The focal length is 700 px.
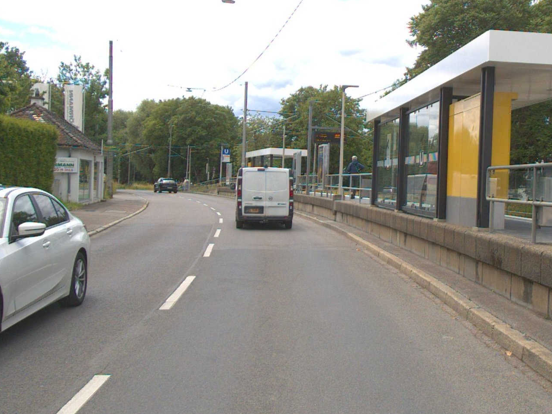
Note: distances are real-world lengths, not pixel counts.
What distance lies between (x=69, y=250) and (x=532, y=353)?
5281mm

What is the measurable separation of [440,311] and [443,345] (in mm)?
1855

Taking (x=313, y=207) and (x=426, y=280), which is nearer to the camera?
(x=426, y=280)

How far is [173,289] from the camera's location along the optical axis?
34.2 ft

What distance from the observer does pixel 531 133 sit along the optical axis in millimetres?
46910

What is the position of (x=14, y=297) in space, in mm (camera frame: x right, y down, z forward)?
(-2422, 798, 6759)

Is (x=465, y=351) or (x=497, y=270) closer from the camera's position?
(x=465, y=351)

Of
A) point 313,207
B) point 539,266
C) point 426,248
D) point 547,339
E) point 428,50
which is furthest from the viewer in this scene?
point 428,50

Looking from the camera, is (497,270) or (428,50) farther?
(428,50)

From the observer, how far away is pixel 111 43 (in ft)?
155

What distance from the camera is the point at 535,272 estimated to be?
7.54 m

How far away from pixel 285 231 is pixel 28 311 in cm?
1540

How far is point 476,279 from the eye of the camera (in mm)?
10043

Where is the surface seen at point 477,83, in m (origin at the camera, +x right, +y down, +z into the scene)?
(3.44, -2.01, 11.66)

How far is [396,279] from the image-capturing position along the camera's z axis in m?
11.4

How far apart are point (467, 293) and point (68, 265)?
4.98 metres

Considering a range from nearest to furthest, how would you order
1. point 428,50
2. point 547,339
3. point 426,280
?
point 547,339, point 426,280, point 428,50

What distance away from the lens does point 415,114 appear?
1501 centimetres

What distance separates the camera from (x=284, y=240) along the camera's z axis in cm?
1896

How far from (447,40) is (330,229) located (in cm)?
2448

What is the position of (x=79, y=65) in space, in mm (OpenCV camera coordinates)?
(-18800, -13008, 68700)

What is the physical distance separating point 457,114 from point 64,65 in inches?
2479

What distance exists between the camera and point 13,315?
22.3 ft
